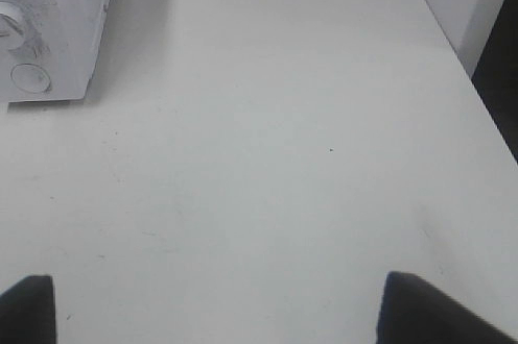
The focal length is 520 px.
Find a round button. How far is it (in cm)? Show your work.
Location: (28, 76)
Edges: (12, 78), (49, 78)
Size in pixels = 49 - 12 = 37 px
Actual size ≈ 3.6 cm
Depth = focal length × actual size / size in pixels = 520 × 3.6 / 37 = 50.6 cm
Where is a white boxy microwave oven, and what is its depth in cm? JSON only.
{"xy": [61, 9], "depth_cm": 45.7}
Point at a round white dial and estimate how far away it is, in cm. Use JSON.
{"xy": [5, 24], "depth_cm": 44.2}
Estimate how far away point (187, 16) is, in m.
0.650
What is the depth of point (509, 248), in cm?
41.4
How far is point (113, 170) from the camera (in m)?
0.483
